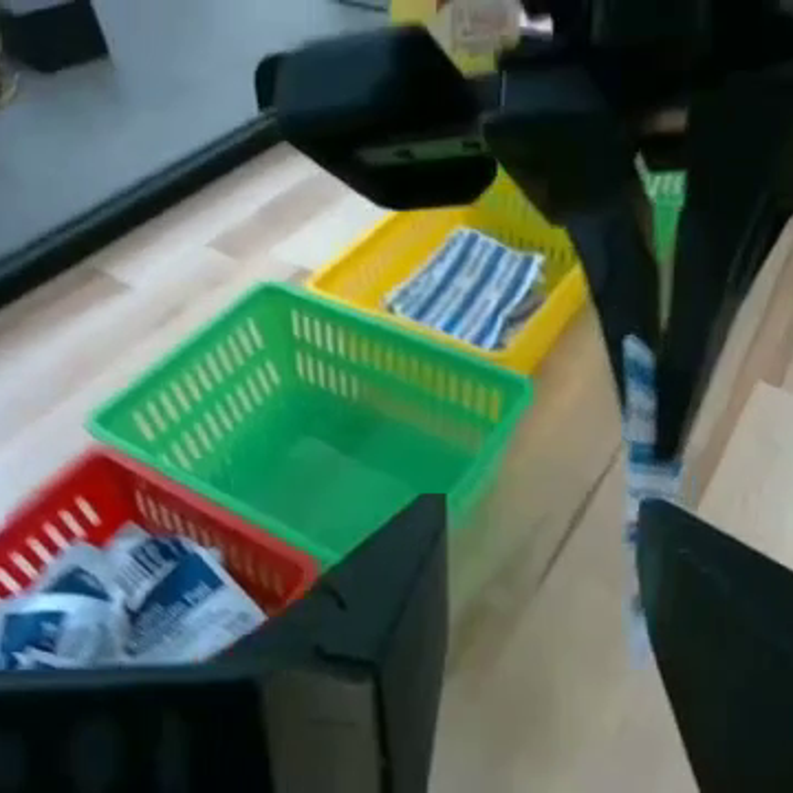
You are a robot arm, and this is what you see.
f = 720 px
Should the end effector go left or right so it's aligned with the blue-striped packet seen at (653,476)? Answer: Right.
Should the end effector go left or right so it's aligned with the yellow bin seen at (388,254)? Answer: Left.
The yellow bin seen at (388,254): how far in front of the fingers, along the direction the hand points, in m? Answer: 0.300m.
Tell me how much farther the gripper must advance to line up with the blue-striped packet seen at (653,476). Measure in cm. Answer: 4.1cm.
